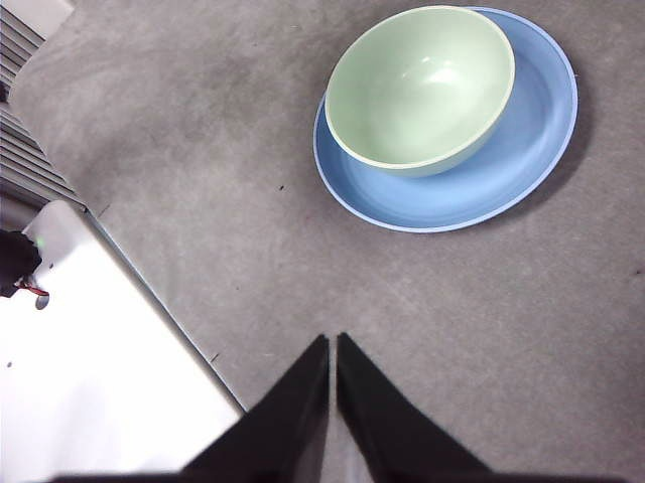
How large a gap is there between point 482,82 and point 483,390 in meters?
0.23

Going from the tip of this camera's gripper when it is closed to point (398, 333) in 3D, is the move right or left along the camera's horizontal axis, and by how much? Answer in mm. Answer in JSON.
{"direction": "right", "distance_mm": 49}

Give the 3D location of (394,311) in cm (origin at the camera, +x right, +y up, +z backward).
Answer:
(4.8, -5.3, -33.8)

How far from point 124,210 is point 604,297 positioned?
0.44m

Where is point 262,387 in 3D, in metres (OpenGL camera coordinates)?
(-0.053, -0.116, -0.355)

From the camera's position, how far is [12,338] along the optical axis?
47.1 cm

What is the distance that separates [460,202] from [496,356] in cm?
11.4

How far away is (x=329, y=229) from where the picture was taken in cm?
38.3

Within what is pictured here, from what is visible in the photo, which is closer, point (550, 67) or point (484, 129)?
point (484, 129)

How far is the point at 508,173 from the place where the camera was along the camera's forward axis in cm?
33.7

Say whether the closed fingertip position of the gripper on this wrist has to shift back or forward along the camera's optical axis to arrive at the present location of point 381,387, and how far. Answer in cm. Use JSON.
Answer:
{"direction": "back", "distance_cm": 3.2}

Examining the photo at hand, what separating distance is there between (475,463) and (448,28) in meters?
0.35

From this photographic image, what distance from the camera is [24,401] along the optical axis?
437 mm

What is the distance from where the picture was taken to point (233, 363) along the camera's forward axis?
1.218 feet

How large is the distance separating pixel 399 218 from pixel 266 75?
0.746 feet

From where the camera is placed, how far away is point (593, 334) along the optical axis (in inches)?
11.29

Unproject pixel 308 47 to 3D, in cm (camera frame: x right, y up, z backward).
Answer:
(-2.2, 19.5, -46.2)

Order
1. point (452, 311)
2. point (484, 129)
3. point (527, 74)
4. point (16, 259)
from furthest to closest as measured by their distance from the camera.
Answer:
1. point (16, 259)
2. point (527, 74)
3. point (452, 311)
4. point (484, 129)

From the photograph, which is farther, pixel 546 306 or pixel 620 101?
pixel 620 101

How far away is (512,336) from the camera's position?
11.93 inches

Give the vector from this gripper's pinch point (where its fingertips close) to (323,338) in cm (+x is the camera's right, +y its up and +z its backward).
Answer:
(-0.3, 0.2, -0.4)

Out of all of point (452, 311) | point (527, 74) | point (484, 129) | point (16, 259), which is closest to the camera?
point (484, 129)

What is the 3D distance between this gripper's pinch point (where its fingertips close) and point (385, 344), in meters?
0.22

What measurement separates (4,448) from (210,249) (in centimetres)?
27.4

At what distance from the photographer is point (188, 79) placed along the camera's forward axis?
20.12 inches

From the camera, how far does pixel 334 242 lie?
377mm

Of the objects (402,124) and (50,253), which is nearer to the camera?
(402,124)
